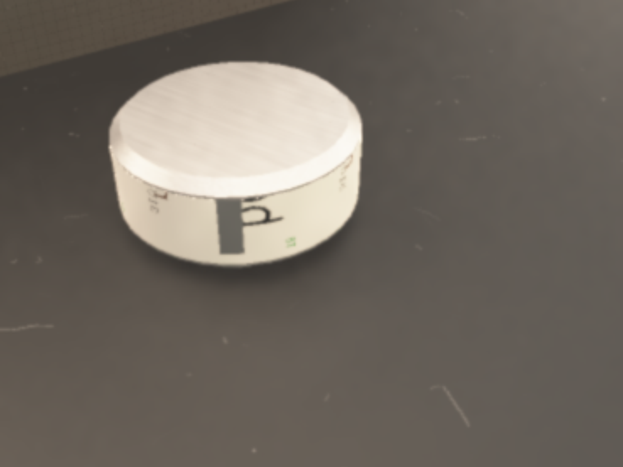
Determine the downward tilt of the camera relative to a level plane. 39 deg
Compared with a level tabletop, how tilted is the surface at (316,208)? 90 deg
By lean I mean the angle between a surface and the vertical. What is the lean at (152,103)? 90 deg
